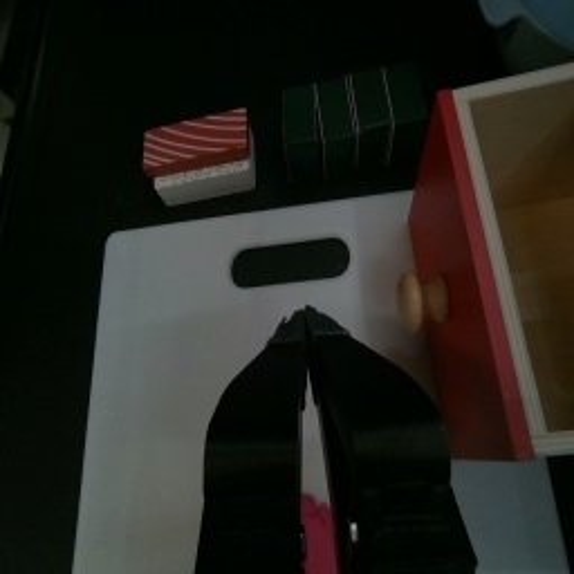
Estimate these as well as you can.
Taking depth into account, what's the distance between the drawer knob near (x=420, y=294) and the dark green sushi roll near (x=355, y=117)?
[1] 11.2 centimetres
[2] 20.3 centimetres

1

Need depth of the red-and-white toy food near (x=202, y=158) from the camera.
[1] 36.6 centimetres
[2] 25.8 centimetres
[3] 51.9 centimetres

2

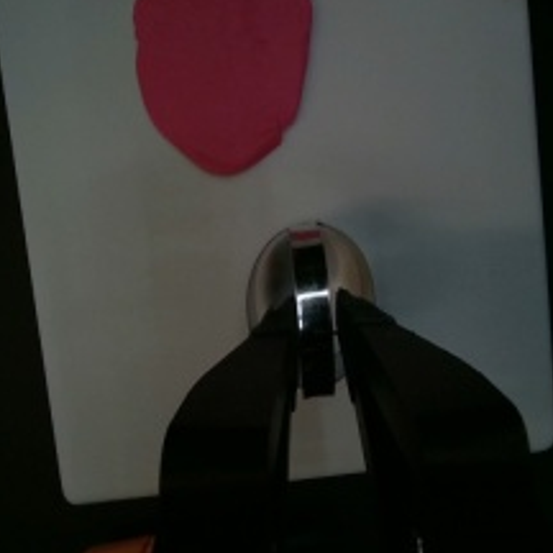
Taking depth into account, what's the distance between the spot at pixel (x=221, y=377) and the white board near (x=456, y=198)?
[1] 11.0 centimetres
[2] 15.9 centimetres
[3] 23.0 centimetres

2

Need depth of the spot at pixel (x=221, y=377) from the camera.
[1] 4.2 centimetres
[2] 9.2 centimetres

2

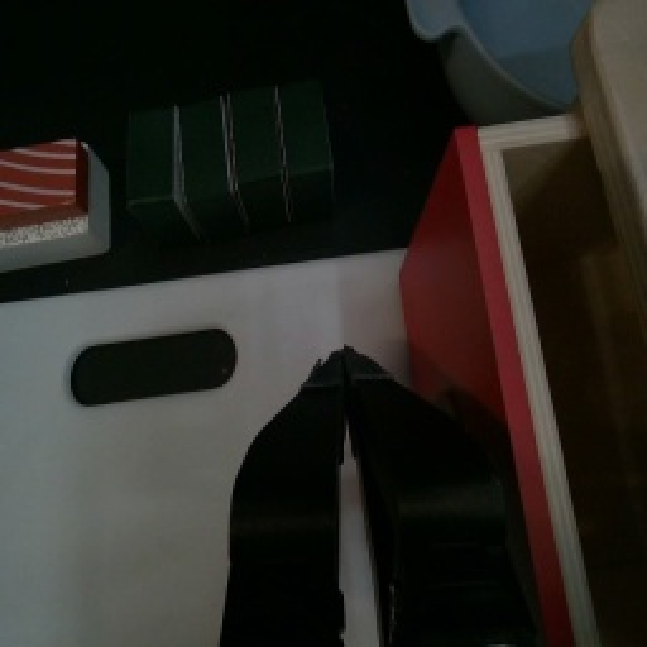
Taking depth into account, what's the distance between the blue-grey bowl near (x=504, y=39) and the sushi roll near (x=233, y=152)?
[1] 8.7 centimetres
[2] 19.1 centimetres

2

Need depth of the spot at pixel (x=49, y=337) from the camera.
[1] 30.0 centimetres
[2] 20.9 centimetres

2

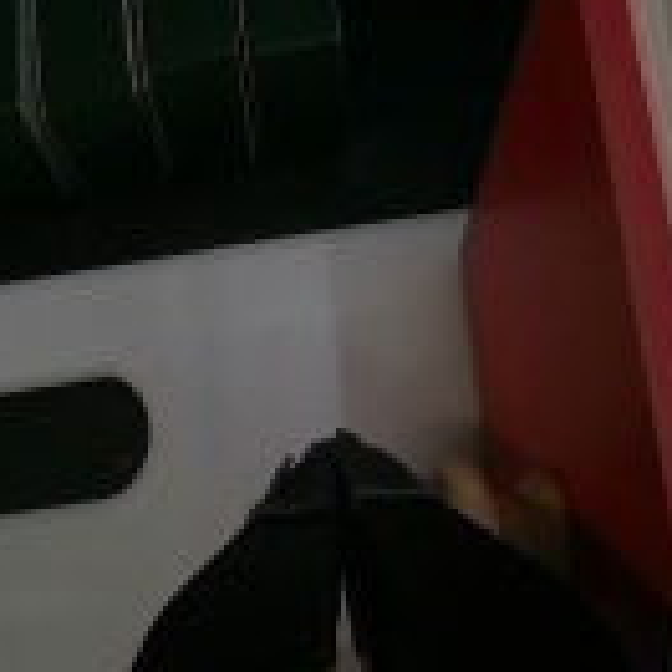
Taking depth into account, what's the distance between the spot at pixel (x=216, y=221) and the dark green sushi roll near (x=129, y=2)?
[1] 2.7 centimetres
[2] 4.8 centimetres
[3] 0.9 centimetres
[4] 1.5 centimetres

2

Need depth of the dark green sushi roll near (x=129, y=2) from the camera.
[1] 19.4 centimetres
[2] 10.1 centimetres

1

